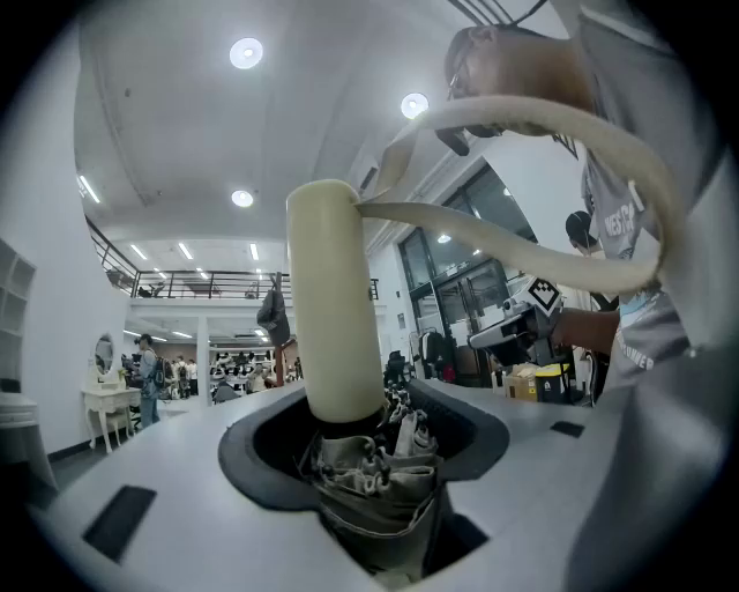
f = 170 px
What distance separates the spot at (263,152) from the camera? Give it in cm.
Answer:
About 312.3 centimeters.
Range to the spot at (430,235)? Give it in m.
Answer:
About 4.622 meters.
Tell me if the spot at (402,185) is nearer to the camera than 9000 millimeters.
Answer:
Yes.
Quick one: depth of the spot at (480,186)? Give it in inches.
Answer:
About 123.7 inches.
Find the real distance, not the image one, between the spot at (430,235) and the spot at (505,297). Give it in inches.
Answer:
About 104.6 inches.
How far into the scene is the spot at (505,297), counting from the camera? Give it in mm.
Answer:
About 2811 millimeters.
